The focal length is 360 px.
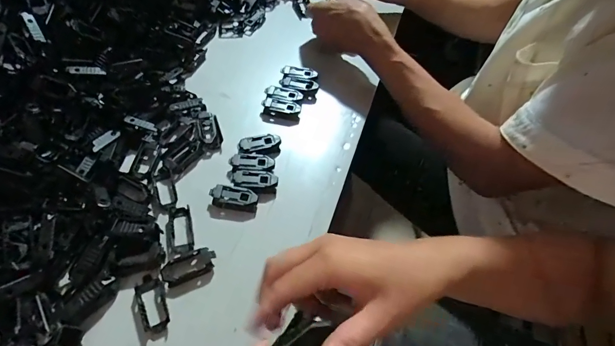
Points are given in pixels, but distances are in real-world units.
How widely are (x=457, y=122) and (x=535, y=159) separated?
8.6 cm

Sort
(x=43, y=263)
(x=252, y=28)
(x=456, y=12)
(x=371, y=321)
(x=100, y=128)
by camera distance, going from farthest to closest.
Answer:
(x=456, y=12)
(x=252, y=28)
(x=100, y=128)
(x=43, y=263)
(x=371, y=321)

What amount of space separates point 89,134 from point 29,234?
0.12 m

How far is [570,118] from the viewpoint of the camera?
332 mm

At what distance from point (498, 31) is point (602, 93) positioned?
14.81 inches

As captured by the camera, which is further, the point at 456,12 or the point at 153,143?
the point at 456,12

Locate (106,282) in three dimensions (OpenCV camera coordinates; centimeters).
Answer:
(-17.6, 9.5, 30.1)

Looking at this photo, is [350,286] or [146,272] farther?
[146,272]

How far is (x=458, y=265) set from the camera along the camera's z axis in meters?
0.26

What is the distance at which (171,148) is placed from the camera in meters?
0.40

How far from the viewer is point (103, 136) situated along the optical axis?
14.61 inches

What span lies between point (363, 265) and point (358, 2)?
0.35 m

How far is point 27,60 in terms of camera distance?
0.36 m

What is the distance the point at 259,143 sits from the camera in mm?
410

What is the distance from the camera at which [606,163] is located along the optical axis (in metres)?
0.31

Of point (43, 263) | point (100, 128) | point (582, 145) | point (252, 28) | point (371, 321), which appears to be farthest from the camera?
point (252, 28)

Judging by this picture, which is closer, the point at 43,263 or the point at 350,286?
the point at 350,286

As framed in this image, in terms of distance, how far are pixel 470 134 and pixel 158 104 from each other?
36.5 cm

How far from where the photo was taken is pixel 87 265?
308 mm

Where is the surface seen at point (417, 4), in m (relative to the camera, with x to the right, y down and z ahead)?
(0.178, -0.276, 0.593)

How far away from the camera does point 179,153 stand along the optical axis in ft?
1.30

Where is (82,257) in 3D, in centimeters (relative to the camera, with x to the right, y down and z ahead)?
(-20.4, 7.7, 30.9)

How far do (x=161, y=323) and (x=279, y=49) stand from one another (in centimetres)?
40.3
